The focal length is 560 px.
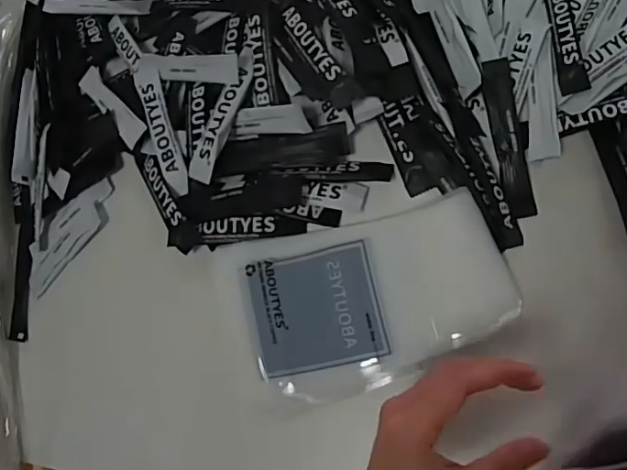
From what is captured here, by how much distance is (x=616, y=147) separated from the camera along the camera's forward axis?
14.91 inches

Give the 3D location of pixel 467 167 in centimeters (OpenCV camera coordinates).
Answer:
(11.0, -4.8, 38.9)

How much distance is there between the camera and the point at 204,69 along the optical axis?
468 mm

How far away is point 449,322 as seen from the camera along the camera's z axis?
38.7 cm

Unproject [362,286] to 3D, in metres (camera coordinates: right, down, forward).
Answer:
(0.035, 0.037, 0.412)

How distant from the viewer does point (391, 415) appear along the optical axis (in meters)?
0.288

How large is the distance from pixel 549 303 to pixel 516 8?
0.241 metres

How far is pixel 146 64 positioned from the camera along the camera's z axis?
497 mm

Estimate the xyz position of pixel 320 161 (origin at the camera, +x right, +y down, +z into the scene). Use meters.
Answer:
(0.005, -0.056, 0.436)

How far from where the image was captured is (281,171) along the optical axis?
0.442 m

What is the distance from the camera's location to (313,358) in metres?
0.415

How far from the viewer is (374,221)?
16.54 inches

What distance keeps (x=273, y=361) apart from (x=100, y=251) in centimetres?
19.5

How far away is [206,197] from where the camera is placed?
1.526 feet

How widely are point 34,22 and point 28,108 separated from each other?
103 mm
